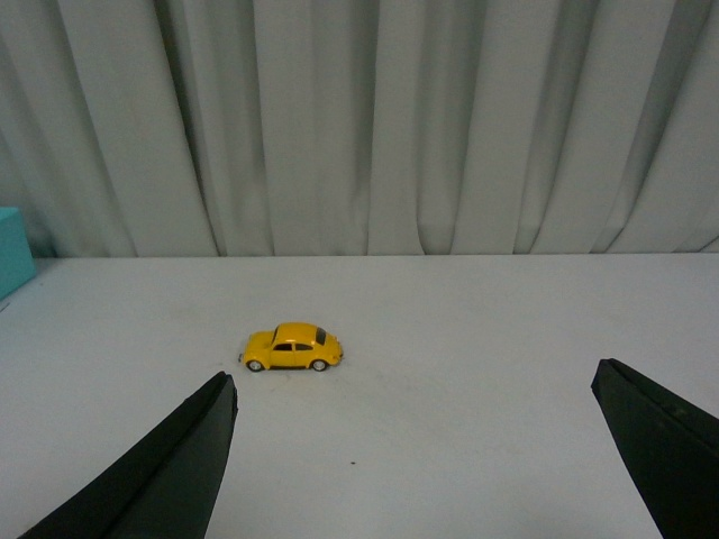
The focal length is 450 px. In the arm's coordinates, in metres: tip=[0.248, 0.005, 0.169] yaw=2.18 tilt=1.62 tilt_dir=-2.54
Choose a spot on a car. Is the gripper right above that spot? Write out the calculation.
Car: at (298, 345)
Going straight down, the gripper lands: below the image
Gap right in the image: about -0.073 m
Gap up in the image: about 0.280 m
Image right, in the arm's axes = (cos(yaw), sin(yaw)) = (cos(2.18), sin(2.18)) = (-0.572, 0.820)
Image up, in the arm's axes = (-sin(yaw), cos(yaw)) = (-0.820, -0.572)
Move = gap right * image right + gap up * image up = -0.073 * (-0.572, 0.820) + 0.280 * (-0.820, -0.572) = (-0.188, -0.220) m
New position = tip + move = (0.248, 0.005) + (-0.188, -0.220) = (0.060, -0.215) m
Distance to move = sqrt((-0.188)^2 + (-0.220)^2) = 0.289 m
Lined up (within 0.02 m)? 0.289 >= 0.02, so no
